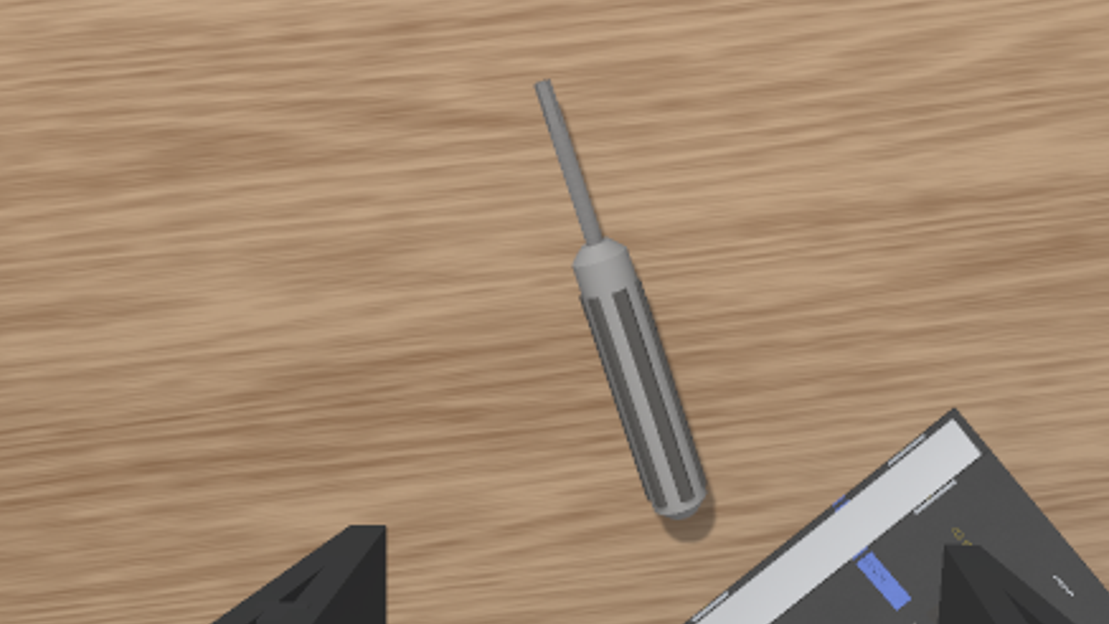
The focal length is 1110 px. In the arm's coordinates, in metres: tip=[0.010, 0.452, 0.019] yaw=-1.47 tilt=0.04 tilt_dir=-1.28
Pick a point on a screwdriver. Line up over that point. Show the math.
Screwdriver: at (628, 346)
Where the gripper would land: (655, 341)
Error right in the image ≈ -0.006 m
Error up in the image ≈ 0.000 m
Image right, in the arm's axes = (cos(yaw), sin(yaw)) = (cos(-1.47), sin(-1.47)) = (0.101, -0.995)
Image up, in the arm's axes = (-sin(yaw), cos(yaw)) = (0.995, 0.101)
Move = error right × image right + error up × image up = -0.006 × (0.101, -0.995) + 0.000 × (0.995, 0.101) = (-0.001, 0.006) m
New position = tip + move = (0.010, 0.452) + (-0.001, 0.006) = (0.009, 0.458) m
Length of the move = √((-0.001)² + 0.006²) = 0.006 m
Lined up before moving (within 0.02 m)? 0.006 < 0.02, so yes
